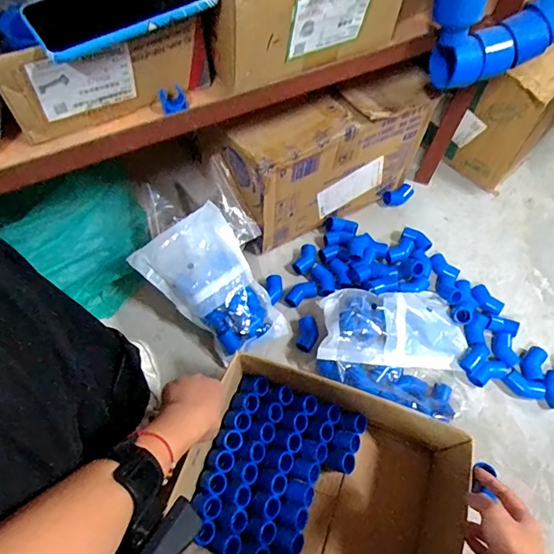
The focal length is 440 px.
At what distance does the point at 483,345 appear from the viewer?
682mm

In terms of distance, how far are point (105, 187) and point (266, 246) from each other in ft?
0.90

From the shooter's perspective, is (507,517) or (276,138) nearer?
(507,517)

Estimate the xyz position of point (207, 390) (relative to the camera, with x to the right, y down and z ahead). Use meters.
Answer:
(-0.072, 0.118, 0.457)

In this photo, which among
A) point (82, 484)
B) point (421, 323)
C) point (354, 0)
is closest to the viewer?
point (82, 484)

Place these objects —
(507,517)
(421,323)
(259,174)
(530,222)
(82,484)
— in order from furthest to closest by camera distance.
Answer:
(530,222) → (421,323) → (259,174) → (507,517) → (82,484)

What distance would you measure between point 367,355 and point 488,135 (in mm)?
432

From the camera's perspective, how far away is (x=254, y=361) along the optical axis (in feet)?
1.83

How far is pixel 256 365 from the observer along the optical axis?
0.56 metres

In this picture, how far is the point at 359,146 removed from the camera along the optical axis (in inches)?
25.96

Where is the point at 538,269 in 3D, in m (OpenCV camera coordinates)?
(0.458, -0.014, 0.771)

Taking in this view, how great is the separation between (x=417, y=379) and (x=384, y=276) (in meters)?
0.17

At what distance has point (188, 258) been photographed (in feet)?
2.13

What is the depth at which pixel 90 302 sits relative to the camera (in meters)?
0.70

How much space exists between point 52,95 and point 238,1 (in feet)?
0.62

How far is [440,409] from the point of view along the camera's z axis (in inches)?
24.15

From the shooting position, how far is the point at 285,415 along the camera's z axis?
60.3 centimetres

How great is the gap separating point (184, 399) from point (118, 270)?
1.154 ft

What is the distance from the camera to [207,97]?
1.615 ft

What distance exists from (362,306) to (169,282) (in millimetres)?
289

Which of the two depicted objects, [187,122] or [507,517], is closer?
[507,517]

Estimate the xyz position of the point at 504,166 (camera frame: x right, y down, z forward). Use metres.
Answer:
(0.404, -0.197, 0.781)
